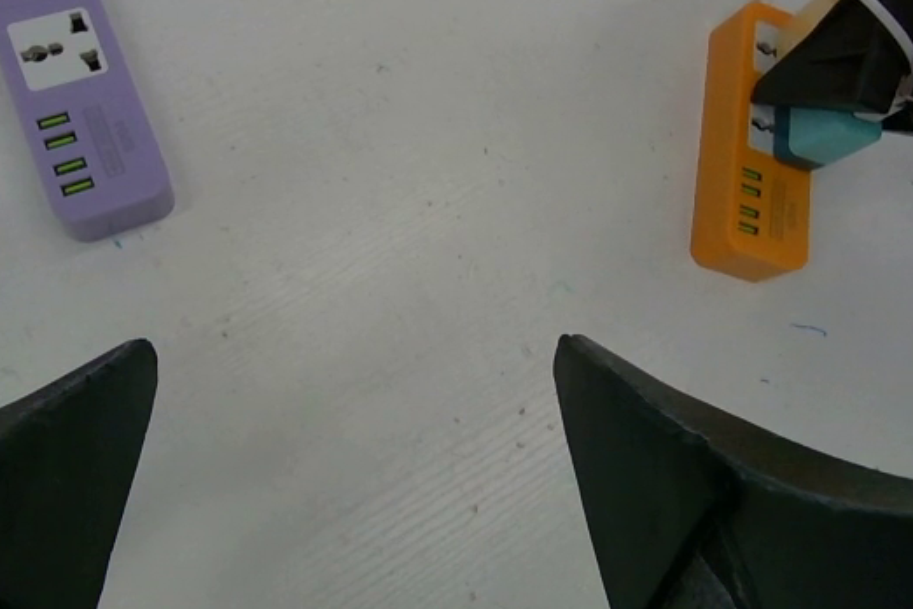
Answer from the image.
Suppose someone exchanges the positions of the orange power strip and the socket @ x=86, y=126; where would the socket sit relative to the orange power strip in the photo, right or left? right
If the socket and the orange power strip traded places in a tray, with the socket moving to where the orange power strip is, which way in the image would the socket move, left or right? right
